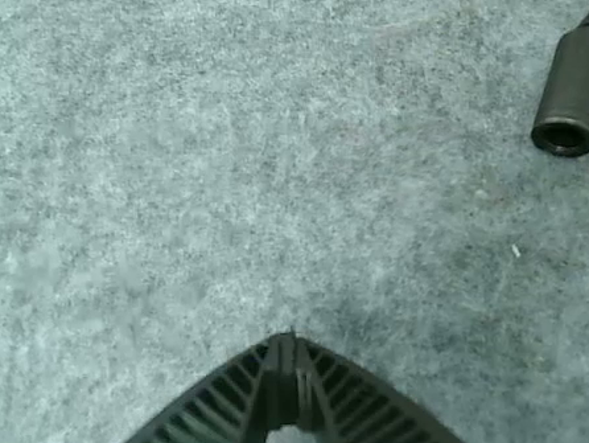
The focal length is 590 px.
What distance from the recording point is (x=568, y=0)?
19.6cm

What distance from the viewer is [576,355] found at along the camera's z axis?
154 millimetres

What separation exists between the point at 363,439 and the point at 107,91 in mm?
148

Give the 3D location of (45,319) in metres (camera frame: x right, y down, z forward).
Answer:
(-0.070, 0.028, 0.172)

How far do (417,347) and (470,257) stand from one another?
0.030 metres

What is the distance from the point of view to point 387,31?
0.198 m

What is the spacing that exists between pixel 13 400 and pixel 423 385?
11.0cm

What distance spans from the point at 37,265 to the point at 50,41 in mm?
79

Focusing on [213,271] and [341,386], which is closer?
[341,386]

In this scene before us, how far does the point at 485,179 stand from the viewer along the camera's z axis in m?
0.175

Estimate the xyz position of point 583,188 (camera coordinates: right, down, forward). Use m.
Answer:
(0.085, -0.010, 0.171)

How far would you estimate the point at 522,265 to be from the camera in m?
0.165

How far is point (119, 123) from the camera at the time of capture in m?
0.194

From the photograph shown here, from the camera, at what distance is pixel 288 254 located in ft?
0.567

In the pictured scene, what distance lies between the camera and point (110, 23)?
0.209 metres

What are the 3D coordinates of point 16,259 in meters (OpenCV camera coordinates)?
(-0.081, 0.011, 0.180)

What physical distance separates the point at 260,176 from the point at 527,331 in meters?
0.089

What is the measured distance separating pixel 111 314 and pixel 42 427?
3.4 cm

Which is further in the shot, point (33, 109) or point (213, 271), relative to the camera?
point (33, 109)

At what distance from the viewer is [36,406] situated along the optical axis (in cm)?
16.3

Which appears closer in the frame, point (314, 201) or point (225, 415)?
point (225, 415)

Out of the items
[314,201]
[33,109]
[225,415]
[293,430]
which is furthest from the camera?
[33,109]

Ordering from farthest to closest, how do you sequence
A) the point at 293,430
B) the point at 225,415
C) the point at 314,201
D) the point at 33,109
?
the point at 33,109, the point at 314,201, the point at 293,430, the point at 225,415
